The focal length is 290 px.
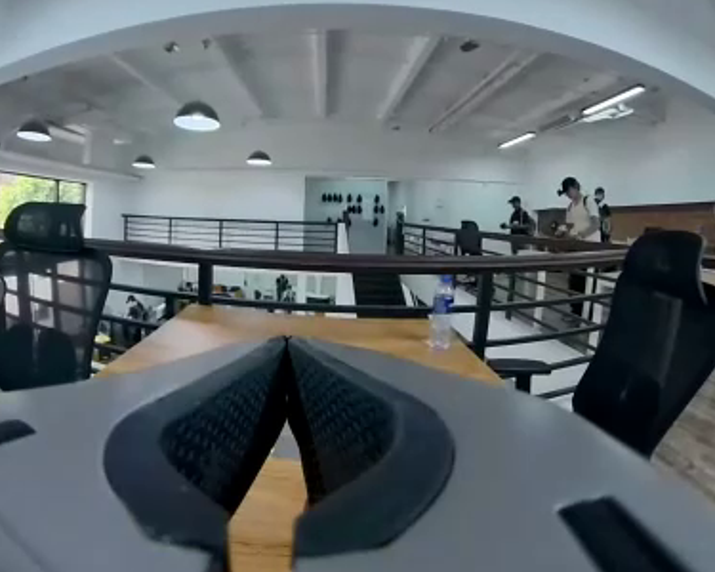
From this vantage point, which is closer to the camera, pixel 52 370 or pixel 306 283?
pixel 52 370

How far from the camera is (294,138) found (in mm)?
5459

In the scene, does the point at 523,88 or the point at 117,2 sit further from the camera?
the point at 523,88

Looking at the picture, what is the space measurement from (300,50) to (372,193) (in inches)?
130.96

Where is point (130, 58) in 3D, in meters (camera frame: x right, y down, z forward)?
(-3.146, -3.077, 2.378)

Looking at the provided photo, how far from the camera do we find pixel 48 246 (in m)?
0.615

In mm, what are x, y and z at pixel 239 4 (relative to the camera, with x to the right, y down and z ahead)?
(-499, -1283, 840)

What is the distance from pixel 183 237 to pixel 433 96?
5952 millimetres

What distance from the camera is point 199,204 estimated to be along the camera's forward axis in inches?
217.02

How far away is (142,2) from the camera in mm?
734

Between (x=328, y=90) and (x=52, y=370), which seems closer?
(x=52, y=370)

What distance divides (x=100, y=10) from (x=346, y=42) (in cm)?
336.2

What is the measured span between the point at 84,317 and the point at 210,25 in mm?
1462

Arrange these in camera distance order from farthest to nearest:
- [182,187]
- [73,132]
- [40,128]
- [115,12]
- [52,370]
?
[182,187] > [73,132] > [40,128] > [115,12] > [52,370]

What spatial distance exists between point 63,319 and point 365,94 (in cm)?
568.5

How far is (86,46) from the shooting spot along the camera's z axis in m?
0.785

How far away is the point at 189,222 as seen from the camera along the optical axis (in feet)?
18.130

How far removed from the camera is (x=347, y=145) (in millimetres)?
5631

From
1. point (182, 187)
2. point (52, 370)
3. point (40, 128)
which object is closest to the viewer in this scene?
point (52, 370)

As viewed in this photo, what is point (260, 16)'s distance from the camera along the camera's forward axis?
92.1cm

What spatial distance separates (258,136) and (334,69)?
237.8 cm

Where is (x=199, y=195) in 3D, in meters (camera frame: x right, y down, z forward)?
(-3.450, -1.870, 5.454)

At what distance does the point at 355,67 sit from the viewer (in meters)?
3.789
